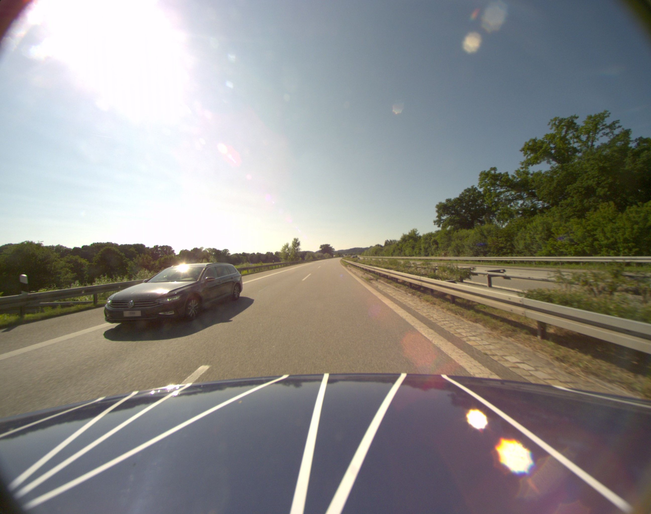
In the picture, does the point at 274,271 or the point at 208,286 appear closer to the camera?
the point at 208,286

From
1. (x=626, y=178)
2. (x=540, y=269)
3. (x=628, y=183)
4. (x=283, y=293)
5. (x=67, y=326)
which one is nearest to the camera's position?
(x=67, y=326)

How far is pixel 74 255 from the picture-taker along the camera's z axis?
2718 inches

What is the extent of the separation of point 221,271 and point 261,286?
18.3ft

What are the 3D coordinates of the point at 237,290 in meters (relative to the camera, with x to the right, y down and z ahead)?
(-3.39, 1.16, 8.67)

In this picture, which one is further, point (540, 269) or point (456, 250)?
point (456, 250)

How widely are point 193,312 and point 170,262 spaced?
224 ft

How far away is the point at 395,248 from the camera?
67.4m

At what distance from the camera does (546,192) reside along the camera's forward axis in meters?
29.7

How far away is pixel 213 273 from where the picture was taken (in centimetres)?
733

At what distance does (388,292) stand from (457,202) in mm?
62489

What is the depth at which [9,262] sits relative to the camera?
4264 centimetres

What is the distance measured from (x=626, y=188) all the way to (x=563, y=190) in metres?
6.33

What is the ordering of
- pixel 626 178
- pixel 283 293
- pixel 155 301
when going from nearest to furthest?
1. pixel 155 301
2. pixel 283 293
3. pixel 626 178

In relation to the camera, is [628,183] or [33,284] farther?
[33,284]

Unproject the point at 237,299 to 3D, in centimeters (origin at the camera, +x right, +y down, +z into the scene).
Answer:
(-338, 152, 868)

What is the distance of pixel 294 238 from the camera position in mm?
75096

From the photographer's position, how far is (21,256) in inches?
1709

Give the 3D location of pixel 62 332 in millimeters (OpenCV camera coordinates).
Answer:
(-6456, 1781, 5592)

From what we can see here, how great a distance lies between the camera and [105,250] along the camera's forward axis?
66.2m

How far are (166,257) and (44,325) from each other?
64.4 meters

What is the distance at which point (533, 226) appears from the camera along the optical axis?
21.7 metres

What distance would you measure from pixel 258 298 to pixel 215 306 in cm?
275
